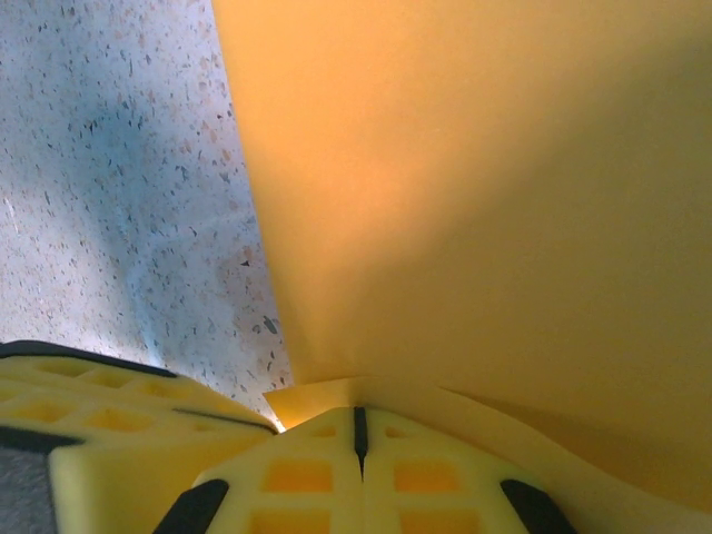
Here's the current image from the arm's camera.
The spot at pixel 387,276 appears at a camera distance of 3.1 in.
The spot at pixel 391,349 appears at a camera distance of 3.3 in.
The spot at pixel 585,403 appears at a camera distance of 2.5 in.
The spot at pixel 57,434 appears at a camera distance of 2.5 in.
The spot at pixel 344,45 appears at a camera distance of 2.8 in.
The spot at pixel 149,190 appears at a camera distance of 4.9 in.
